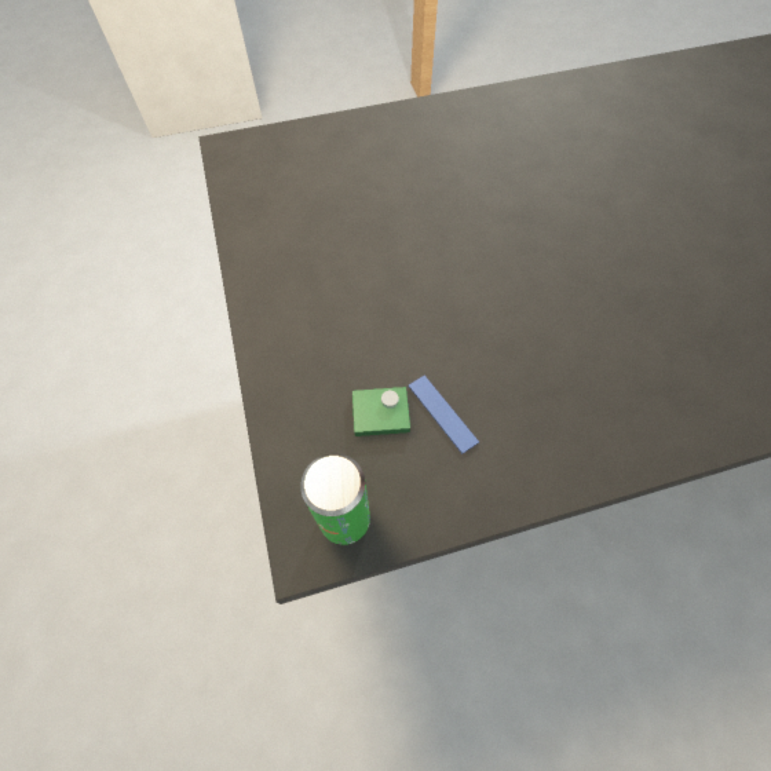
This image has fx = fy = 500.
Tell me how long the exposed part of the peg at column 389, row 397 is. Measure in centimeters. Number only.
0.8
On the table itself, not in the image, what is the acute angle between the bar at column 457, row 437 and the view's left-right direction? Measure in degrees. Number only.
56
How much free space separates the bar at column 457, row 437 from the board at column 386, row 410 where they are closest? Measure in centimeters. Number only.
0.7
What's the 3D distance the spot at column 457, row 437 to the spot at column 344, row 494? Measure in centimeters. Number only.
20.1
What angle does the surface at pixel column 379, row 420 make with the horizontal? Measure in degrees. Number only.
0
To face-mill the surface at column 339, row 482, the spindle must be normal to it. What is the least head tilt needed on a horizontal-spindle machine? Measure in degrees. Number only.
90
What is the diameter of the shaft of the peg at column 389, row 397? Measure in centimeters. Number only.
1.9
